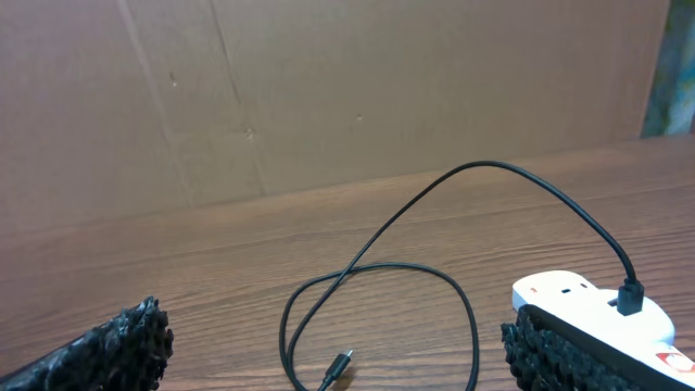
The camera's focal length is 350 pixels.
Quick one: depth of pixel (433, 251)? The camera is 16 inches from pixel (433, 251).
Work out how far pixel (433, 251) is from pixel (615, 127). That's roughly 17 inches.
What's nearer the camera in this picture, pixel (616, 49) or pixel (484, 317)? That would be pixel (484, 317).
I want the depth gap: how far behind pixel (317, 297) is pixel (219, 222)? Looks like 8 inches.
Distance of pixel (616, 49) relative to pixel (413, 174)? It comes to 14 inches.
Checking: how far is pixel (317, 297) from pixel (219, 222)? About 11 inches apart.
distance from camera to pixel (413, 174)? Estimated at 24 inches.
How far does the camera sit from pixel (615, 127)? Its depth is about 23 inches.
